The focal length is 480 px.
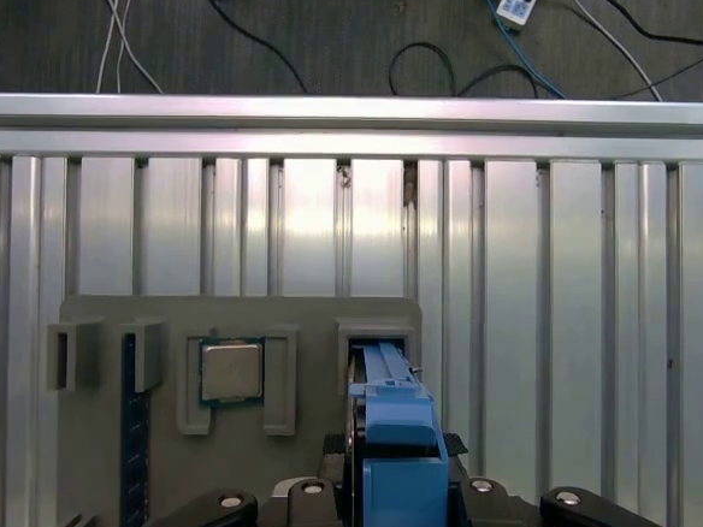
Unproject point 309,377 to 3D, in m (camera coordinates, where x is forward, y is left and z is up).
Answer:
(0.270, 0.024, -0.065)

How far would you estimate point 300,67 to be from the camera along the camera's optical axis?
1.144 m

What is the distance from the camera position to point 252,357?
26.5cm

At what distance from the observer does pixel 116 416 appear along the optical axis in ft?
0.888

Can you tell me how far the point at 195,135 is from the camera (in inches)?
11.31

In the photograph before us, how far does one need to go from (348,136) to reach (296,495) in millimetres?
221

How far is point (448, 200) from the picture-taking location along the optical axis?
11.29 inches

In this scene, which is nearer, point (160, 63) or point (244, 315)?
point (244, 315)

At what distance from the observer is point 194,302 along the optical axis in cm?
27.4

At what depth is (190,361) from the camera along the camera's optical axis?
0.867ft

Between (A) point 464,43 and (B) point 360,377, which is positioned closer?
(B) point 360,377

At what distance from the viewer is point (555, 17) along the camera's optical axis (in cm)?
115.0

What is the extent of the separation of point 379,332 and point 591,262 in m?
0.143

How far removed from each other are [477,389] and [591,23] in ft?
3.965

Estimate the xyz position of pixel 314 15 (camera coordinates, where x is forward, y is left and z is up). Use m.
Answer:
(1.147, 0.088, 0.594)

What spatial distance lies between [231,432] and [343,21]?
1108 mm

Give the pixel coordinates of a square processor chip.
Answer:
(230, 371)

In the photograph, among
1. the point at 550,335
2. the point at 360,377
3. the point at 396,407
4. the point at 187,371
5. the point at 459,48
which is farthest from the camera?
the point at 459,48
